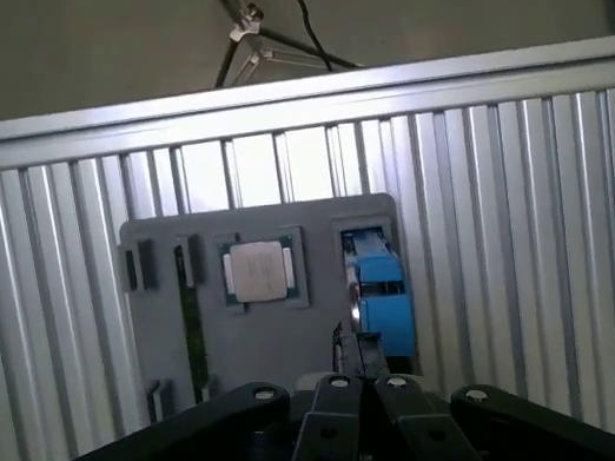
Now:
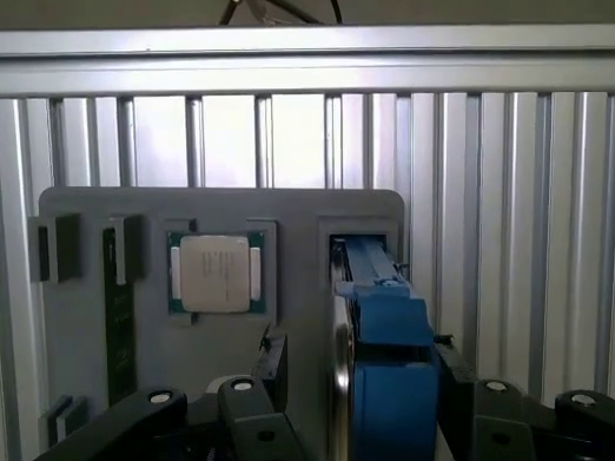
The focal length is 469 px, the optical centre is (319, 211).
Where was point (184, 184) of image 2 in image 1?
[226, 207]
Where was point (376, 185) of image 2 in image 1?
[372, 190]
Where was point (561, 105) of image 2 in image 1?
[507, 112]
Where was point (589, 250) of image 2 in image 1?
[544, 221]
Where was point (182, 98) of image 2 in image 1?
[217, 142]
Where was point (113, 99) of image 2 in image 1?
[166, 149]
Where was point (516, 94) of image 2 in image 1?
[473, 108]
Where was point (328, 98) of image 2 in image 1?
[327, 128]
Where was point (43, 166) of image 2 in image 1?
[118, 205]
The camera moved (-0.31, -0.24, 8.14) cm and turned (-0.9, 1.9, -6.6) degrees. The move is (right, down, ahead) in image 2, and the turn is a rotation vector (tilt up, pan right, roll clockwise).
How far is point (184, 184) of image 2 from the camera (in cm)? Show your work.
Match in image 1: (226, 207)
Lens distortion: small
Without the rotation = (226, 207) rotated by (0.9, -1.9, 6.6) degrees = (211, 188)
Shift in x = 211 - 184 = 27 px
Pixels from centre = 211 - 319 = -108 px
Depth = (focal length * move right - pixels from centre * move ahead) / shift = (469 * (-0.31) - (-108) * 8.14) / 27 = (-145.39 - (-879.12)) / 27 = 733.73 / 27 = 27.2 cm
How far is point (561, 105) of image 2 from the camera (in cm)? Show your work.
Match in image 1: (507, 112)
Lens distortion: small
Without the rotation = (507, 112) rotated by (0.9, -1.9, 6.6) degrees = (500, 127)
Shift in x = 500 - 561 = -61 px
Pixels from centre = 500 - 319 = 181 px
Depth = (focal length * move right - pixels from centre * move ahead) / shift = (469 * (-0.31) - 181 * 8.14) / (-61) = (-145.39 - 1473.34) / (-61) = -1618.73 / (-61) = 26.5 cm
